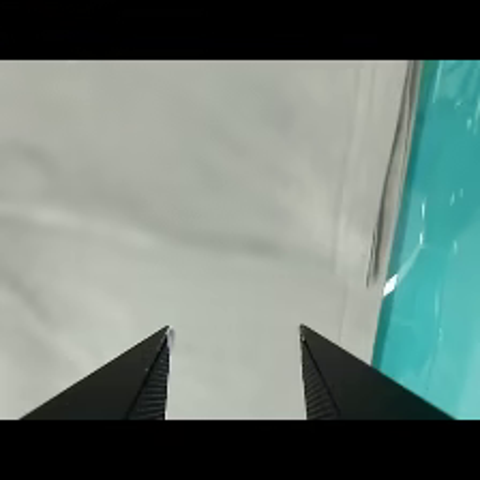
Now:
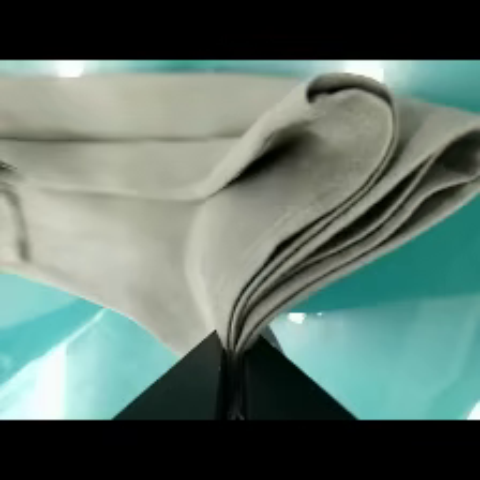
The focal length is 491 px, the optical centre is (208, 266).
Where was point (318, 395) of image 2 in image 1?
on the gripper
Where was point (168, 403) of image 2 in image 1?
on the gripper
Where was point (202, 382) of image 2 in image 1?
on the gripper
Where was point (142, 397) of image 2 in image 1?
on the gripper
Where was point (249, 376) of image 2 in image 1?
on the gripper
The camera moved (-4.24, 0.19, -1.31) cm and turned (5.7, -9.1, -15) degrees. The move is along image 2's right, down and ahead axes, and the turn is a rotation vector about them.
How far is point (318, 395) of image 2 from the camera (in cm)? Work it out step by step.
Same point in image 1: it moves with the camera, so can't triangulate
Depth by eye: about 11.5 cm
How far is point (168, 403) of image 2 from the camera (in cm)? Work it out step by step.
Same point in image 1: it moves with the camera, so can't triangulate
Depth by eye: about 11.0 cm
